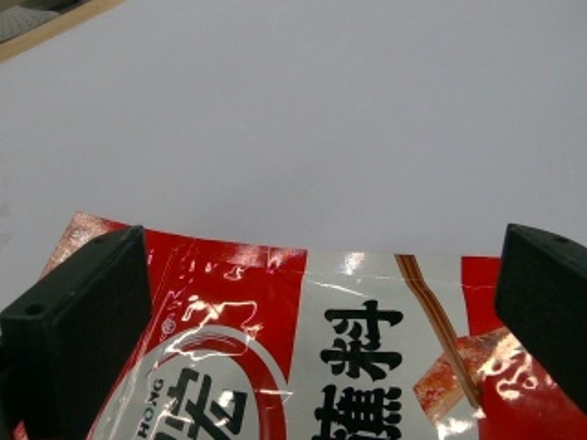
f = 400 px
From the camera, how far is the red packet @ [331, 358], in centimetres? I'd say 13.5 centimetres.
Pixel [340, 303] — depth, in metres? About 0.146 metres from the camera.
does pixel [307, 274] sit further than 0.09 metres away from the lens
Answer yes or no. Yes
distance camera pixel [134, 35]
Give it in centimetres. Roughly 30.0 centimetres.
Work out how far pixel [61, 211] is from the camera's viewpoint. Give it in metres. Looks like 0.201 metres.
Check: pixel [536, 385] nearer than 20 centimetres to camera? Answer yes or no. Yes
